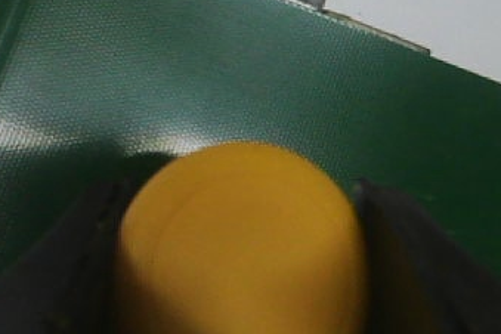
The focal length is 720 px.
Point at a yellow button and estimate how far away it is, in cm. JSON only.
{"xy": [240, 269], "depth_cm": 10.1}
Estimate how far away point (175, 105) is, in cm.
17.8
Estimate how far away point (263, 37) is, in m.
0.18
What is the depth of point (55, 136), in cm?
17.1
